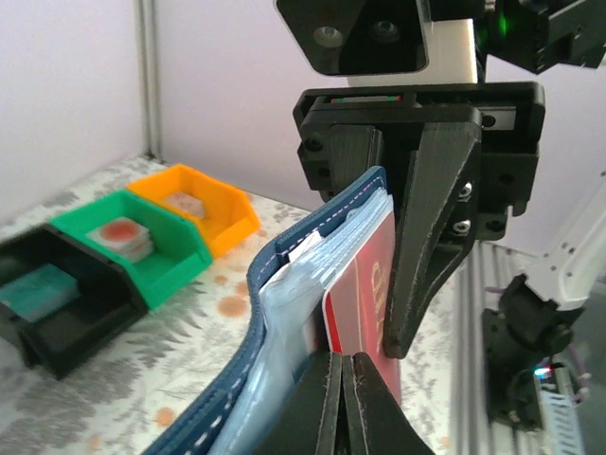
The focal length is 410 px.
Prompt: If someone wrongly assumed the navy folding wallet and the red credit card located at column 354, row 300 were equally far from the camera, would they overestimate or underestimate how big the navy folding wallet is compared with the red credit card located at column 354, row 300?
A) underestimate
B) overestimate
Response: B)

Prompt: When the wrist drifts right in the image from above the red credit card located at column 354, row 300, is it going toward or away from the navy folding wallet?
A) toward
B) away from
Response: B)

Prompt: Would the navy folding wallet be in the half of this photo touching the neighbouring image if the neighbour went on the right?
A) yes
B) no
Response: B)

